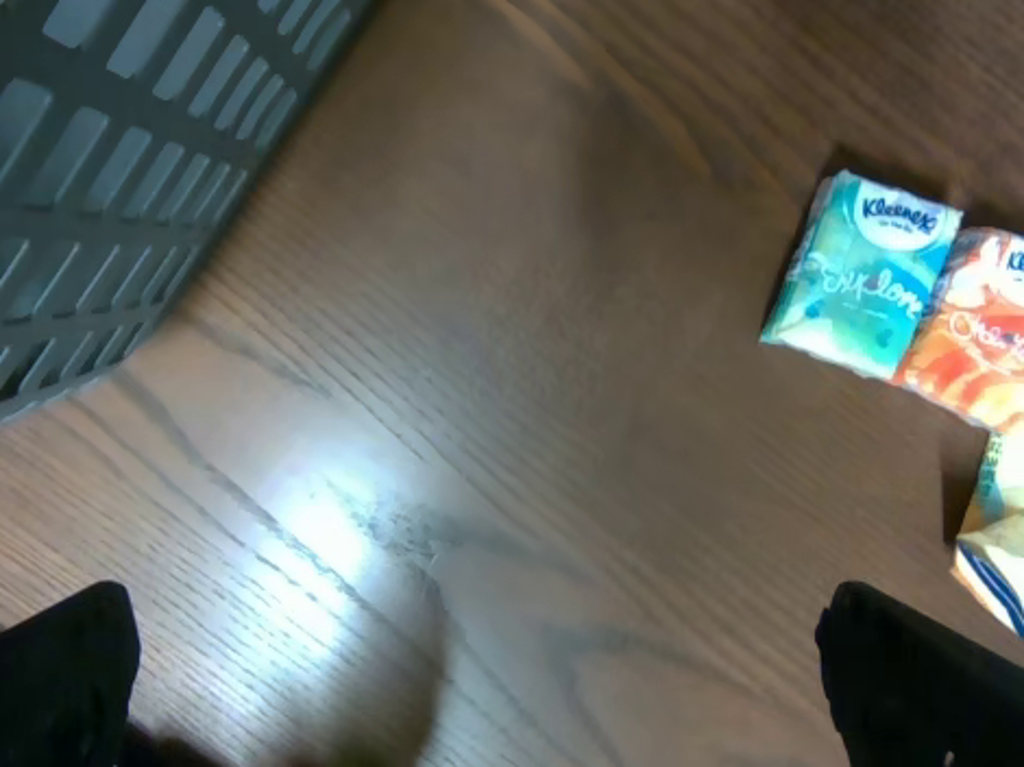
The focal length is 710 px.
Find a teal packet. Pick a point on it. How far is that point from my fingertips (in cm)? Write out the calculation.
Where the fingertips would meet: pixel (465, 626), depth: about 9.5 cm
Teal packet: pixel (881, 234), depth: about 28.1 cm
Ahead = object depth - fingertip depth = 28.1 - 9.5 = 18.6 cm
Right of the fingertips: about 16.5 cm
Down from the fingertips: about -9.0 cm
Straight-line distance = sqrt(ahead^2 + right^2 + down^2) = sqrt(18.6^2 + 16.5^2 + (-9.0)^2) = 26.4 cm
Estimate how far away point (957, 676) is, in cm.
6.9
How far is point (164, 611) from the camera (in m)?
0.350
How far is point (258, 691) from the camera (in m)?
0.351
